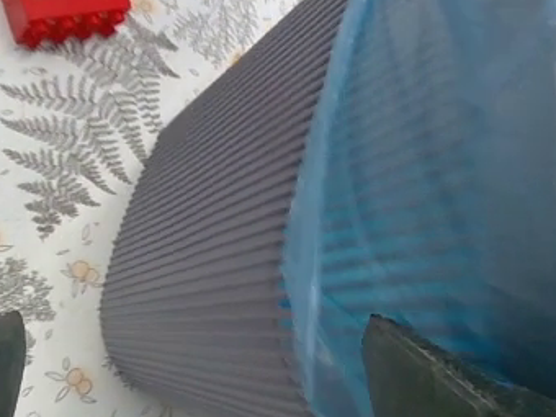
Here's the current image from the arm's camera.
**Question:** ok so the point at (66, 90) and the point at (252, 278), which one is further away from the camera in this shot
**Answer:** I think the point at (66, 90).

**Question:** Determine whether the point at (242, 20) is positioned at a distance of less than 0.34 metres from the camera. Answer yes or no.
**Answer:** no

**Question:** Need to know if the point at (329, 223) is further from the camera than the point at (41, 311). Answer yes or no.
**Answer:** no

